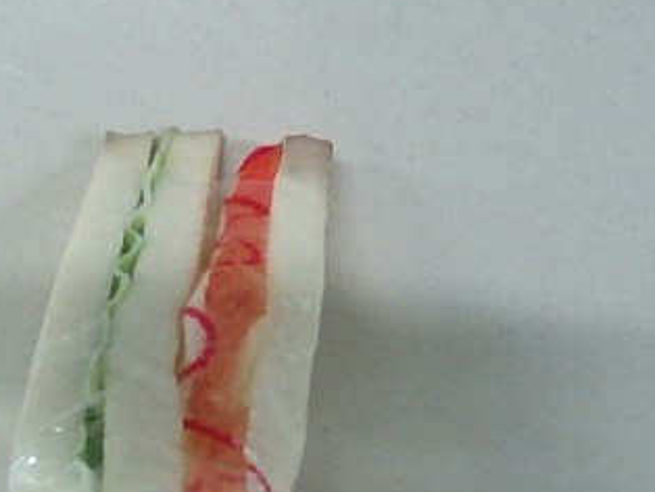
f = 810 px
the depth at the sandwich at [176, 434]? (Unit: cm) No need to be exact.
Estimated at 11 centimetres.
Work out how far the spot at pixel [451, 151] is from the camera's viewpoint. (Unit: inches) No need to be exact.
Estimated at 8 inches.
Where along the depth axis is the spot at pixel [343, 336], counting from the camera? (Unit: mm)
It's 199 millimetres away.
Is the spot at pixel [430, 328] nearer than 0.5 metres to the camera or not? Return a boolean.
True
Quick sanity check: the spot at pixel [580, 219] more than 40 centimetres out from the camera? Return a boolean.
False
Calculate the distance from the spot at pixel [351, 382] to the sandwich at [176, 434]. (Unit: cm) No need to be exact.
9 centimetres or so.
